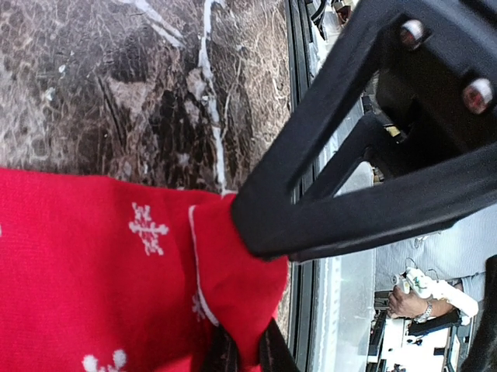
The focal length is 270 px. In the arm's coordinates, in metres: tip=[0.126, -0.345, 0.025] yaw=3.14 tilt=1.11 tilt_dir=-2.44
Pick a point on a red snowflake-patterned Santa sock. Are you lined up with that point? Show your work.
Red snowflake-patterned Santa sock: at (109, 288)
Spot straight below the gripper: (217, 319)
Error right in the picture ≈ -0.052 m
Error up in the picture ≈ 0.020 m
Picture right, in the arm's axes = (cos(yaw), sin(yaw)) = (cos(3.14), sin(3.14)) = (-1.000, 0.002)
Picture up, in the arm's axes = (-sin(yaw), cos(yaw)) = (-0.002, -1.000)
Move = error right × picture right + error up × picture up = -0.052 × (-1.000, 0.002) + 0.020 × (-0.002, -1.000) = (0.052, -0.020) m
New position = tip + move = (0.126, -0.345) + (0.052, -0.020) = (0.178, -0.365) m
Length of the move = √(0.052² + (-0.020)²) = 0.056 m
Lined up (within 0.02 m)? 0.056 ≥ 0.02, so no
